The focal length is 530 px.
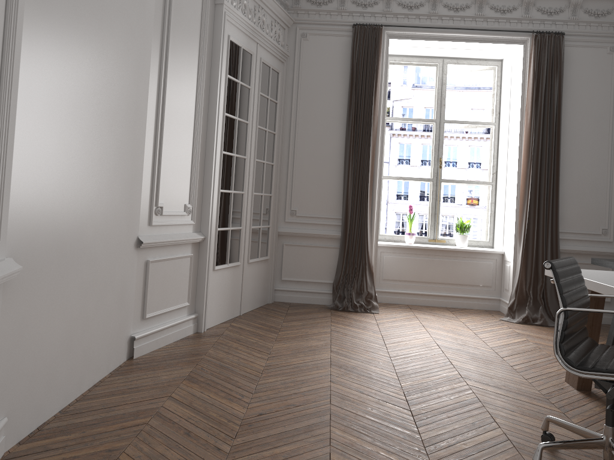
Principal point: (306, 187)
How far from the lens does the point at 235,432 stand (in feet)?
8.24

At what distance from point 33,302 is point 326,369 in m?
1.94

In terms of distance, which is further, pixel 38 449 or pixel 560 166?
pixel 560 166

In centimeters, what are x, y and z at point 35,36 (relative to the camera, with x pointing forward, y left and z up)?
(224, 115, 64)

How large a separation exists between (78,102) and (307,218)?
355 centimetres

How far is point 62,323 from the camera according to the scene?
8.59ft

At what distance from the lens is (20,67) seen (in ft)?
7.05

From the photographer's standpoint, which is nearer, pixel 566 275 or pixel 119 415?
pixel 566 275

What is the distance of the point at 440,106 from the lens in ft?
21.5

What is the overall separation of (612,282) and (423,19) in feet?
12.2

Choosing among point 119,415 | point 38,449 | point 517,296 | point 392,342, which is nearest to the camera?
point 38,449

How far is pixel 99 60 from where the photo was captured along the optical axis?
2851mm

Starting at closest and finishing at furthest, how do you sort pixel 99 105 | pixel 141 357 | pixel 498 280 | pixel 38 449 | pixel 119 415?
pixel 38 449
pixel 119 415
pixel 99 105
pixel 141 357
pixel 498 280

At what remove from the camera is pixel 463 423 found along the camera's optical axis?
278 centimetres

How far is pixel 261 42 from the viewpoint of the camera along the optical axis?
521cm

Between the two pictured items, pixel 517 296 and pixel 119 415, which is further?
pixel 517 296

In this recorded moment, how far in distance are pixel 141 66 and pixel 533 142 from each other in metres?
4.16

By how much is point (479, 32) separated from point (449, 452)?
4.67 m

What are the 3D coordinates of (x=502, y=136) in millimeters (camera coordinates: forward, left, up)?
(6362, -2350, 610)

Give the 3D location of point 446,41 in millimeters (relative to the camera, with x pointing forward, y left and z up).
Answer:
(5913, -1555, 1631)

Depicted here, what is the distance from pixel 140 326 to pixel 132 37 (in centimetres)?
193

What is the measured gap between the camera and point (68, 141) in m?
2.57

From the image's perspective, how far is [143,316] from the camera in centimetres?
368
